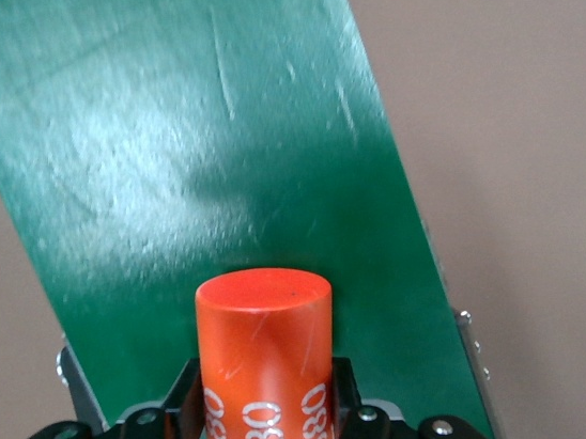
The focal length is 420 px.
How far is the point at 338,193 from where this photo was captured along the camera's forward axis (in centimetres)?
16.4

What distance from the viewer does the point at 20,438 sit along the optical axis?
23.3 cm

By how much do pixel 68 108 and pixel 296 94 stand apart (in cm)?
8.6

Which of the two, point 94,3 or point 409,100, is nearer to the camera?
point 94,3

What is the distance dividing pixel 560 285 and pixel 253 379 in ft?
0.715

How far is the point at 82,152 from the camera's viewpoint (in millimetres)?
157

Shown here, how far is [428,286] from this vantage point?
16.9 cm

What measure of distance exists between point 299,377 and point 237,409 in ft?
0.067

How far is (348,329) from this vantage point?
0.555 feet

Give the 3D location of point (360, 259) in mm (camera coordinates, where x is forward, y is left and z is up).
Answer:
(167, -27, -16)

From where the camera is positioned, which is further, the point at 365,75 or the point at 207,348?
the point at 365,75

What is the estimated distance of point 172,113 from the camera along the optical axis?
0.518ft

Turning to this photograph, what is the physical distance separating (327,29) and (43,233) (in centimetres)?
13.4

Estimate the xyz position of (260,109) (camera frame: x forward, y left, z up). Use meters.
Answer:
(0.160, 0.013, 0.042)

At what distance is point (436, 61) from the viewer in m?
0.234

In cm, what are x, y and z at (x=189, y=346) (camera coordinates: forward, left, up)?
(16.7, 4.2, -5.1)

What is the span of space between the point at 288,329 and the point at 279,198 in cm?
6.1

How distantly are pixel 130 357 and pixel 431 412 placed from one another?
0.127 meters

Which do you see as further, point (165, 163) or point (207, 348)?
point (165, 163)

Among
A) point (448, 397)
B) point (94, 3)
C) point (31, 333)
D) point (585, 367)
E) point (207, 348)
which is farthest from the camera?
point (585, 367)

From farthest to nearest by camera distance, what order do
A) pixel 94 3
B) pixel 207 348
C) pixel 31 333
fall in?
pixel 31 333
pixel 94 3
pixel 207 348

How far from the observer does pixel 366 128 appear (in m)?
0.162

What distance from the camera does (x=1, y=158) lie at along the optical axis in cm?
15.5
